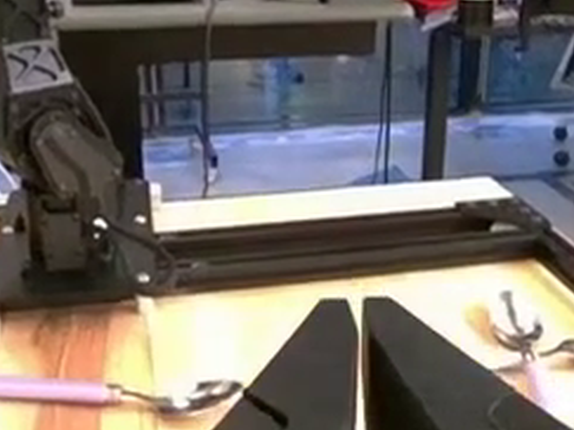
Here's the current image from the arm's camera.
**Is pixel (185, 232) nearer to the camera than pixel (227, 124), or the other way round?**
Pixel (185, 232)

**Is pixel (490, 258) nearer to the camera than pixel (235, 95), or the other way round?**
Pixel (490, 258)

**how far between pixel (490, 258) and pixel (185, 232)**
Approx. 24.7 centimeters

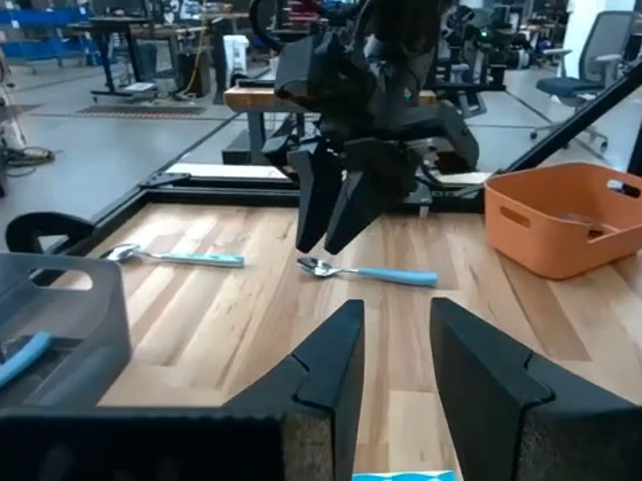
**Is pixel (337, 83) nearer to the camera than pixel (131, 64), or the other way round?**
Pixel (337, 83)

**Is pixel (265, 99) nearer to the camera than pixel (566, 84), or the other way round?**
Pixel (265, 99)

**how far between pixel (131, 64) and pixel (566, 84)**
Approx. 492.4 centimeters

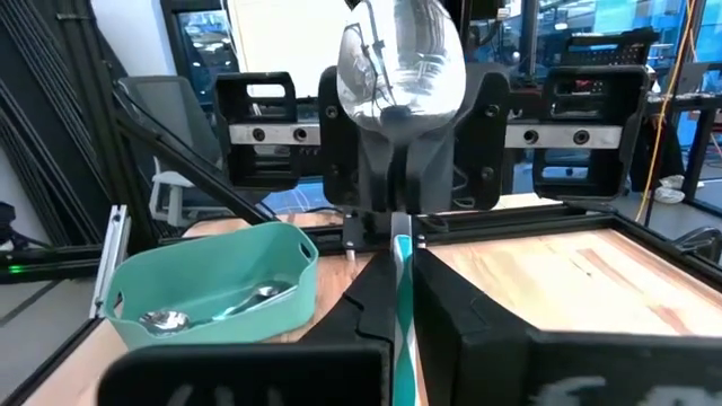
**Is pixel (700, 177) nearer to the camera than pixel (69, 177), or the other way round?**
Pixel (69, 177)

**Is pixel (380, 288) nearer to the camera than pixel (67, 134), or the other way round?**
Pixel (380, 288)

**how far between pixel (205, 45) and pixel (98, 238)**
Approx. 175.2 centimeters

